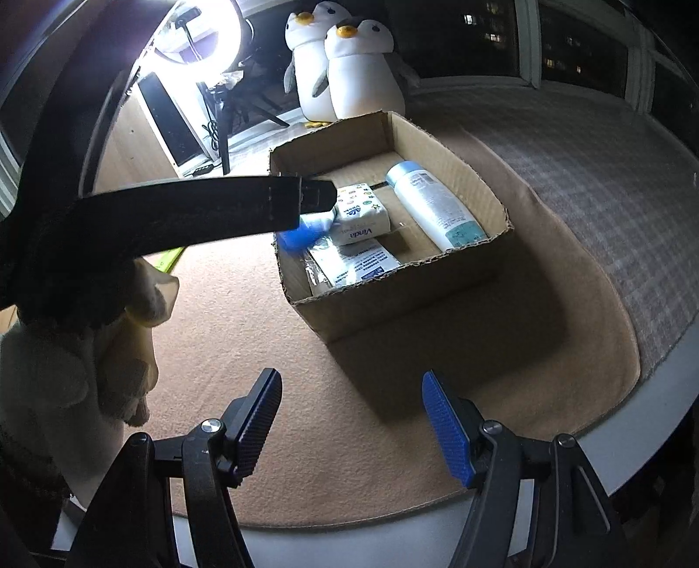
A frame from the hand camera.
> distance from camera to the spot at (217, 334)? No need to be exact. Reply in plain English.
From where the picture was taken, the spot at (217, 334) is about 25cm away.
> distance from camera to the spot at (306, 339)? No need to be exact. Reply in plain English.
From where the picture was taken, the spot at (306, 339) is about 22cm away.
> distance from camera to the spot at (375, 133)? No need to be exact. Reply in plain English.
From where the picture was taken, the spot at (375, 133) is about 31cm away.
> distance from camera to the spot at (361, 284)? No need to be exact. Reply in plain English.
From where the picture was taken, the spot at (361, 284) is about 15cm away.
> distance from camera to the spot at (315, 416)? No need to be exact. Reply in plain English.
From where the picture was taken, the spot at (315, 416) is about 19cm away.
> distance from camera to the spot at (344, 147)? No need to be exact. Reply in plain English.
From where the picture was taken, the spot at (344, 147) is about 32cm away.
